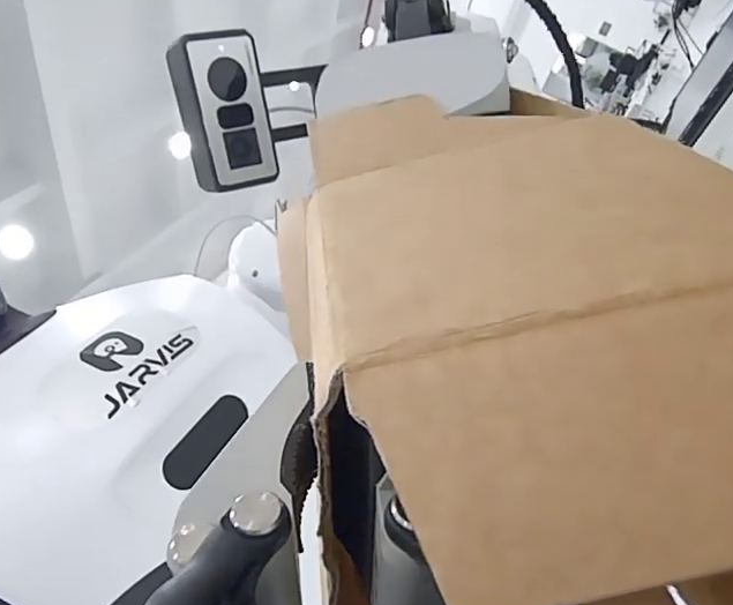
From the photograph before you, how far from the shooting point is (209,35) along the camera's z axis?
0.834 feet

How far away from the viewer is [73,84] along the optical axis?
3461 millimetres

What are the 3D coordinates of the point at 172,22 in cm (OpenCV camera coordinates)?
(-135.1, -189.0, 401.0)

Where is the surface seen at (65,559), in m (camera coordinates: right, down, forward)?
(-0.153, 0.128, 0.260)

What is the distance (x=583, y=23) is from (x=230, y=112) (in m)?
8.067

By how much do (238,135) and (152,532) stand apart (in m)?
0.206

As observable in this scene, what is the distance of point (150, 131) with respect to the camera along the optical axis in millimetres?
4181

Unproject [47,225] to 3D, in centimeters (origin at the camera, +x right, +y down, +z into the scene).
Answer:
(-206.6, -47.7, 361.5)

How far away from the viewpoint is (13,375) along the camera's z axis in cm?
31.9

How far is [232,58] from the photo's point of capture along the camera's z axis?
25.2 cm

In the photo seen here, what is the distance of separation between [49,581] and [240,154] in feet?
0.739

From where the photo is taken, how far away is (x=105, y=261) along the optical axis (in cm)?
423.7

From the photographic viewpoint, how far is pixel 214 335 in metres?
0.378

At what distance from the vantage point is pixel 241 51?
25.2cm

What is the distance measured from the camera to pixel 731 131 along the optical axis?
30.87 inches

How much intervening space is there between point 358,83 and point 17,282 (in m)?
4.041
